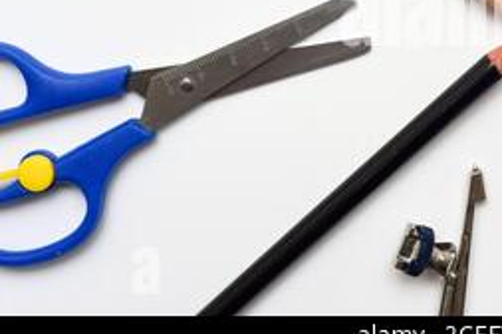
The depth of the black pencil seen at (x=368, y=177) is 39.1 centimeters.
The distance separating the scissors metal blade seen at (x=274, y=66) and the black pencil seen at (x=368, y=177) is roughly 4.0 centimeters.
The image puts the scissors metal blade seen at (x=274, y=66) at a depth of 39.7 centimeters.
A string stretched from the spot at pixel (x=62, y=10) to the spot at pixel (x=251, y=108) would measure 6.0 centimeters.
The distance between the lens and the spot at pixel (x=62, y=10) is 40.5 centimeters.
The estimated depth of the spot at pixel (x=102, y=18) from the camera is 40.4 centimeters.
Along the camera's viewing axis, the spot at pixel (x=118, y=96) is 39.8 centimeters out.
